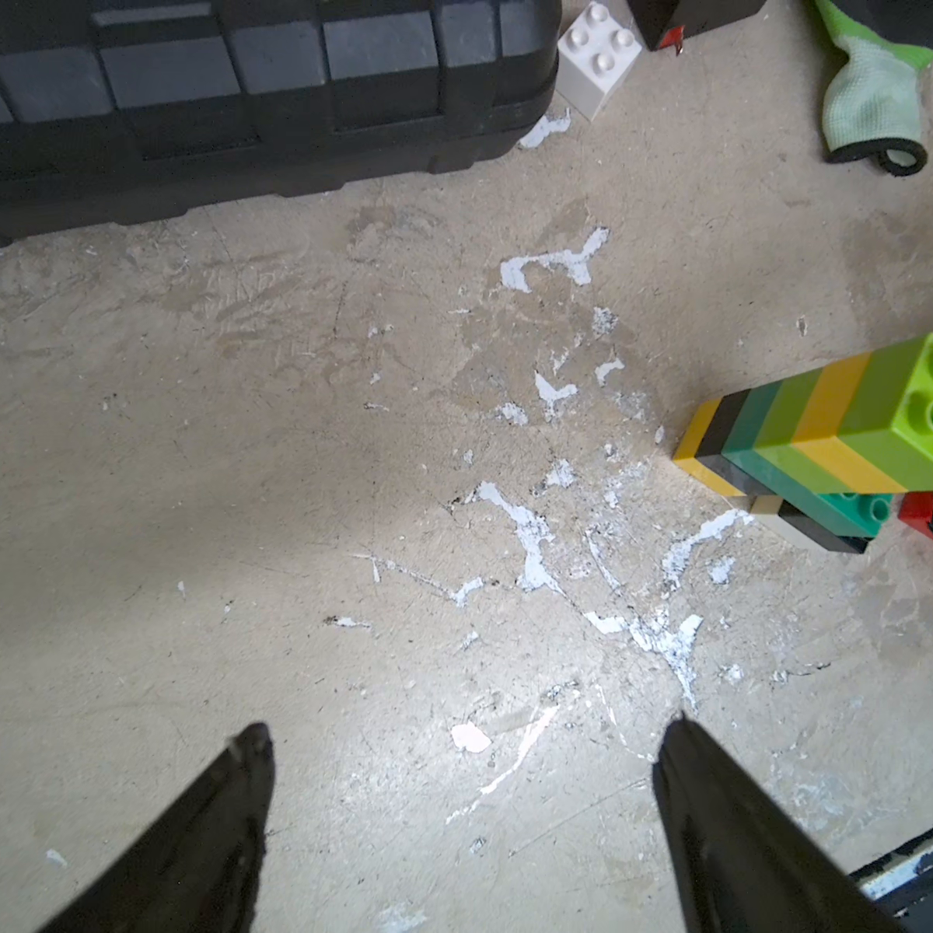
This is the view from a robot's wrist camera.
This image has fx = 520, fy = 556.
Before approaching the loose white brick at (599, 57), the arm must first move 5.7 cm to the right and 13.4 cm up.
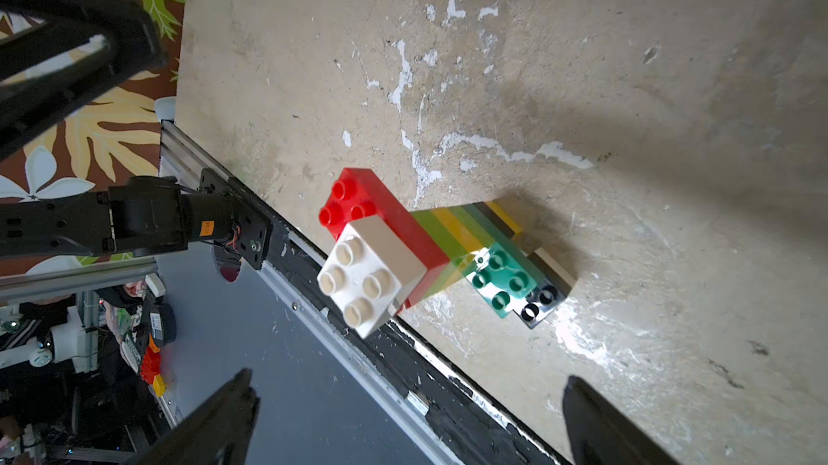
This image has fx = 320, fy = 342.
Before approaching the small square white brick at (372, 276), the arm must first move 1.2 cm to the left and 1.6 cm up.
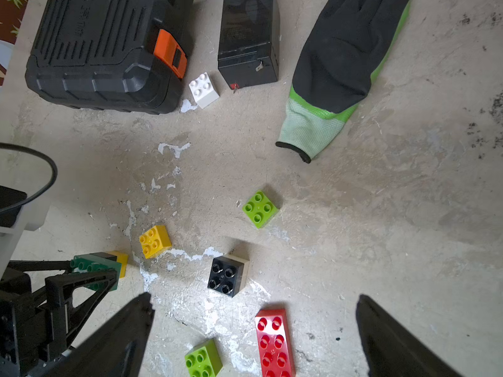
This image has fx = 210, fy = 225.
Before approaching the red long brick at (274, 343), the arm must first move 2.6 cm to the right and 14.7 cm down.
